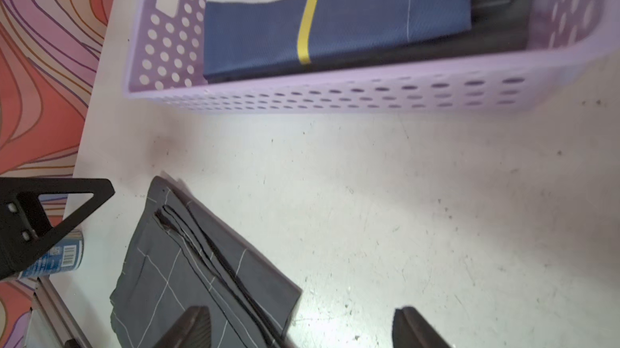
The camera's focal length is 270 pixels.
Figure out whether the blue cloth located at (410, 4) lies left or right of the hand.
right

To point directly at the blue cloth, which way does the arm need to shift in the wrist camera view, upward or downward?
up

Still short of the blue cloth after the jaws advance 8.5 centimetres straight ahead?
yes

